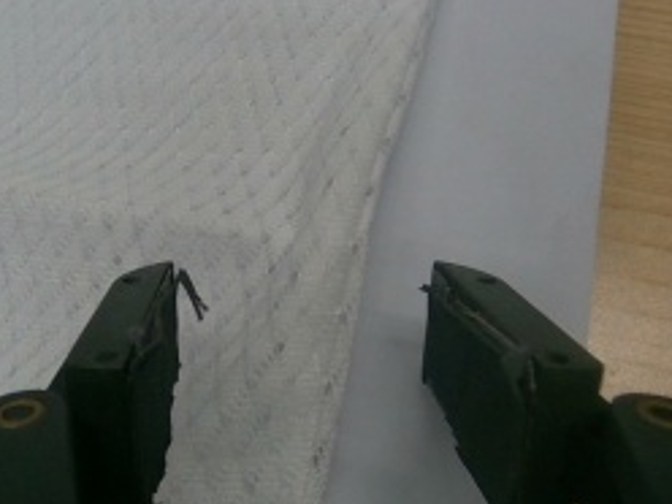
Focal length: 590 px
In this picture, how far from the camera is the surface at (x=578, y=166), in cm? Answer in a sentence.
The distance from the camera to the surface at (x=578, y=166) is 14.2 centimeters.
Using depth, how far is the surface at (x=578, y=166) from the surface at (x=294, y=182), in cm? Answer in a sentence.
Going straight from the surface at (x=578, y=166) to the surface at (x=294, y=182) covers 6.4 centimeters.
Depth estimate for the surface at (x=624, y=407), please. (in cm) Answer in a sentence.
The scene depth at the surface at (x=624, y=407) is 7.1 centimeters.
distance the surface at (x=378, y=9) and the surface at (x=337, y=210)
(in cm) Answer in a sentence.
Measured point to point, the surface at (x=378, y=9) and the surface at (x=337, y=210) are 5.7 centimeters apart.
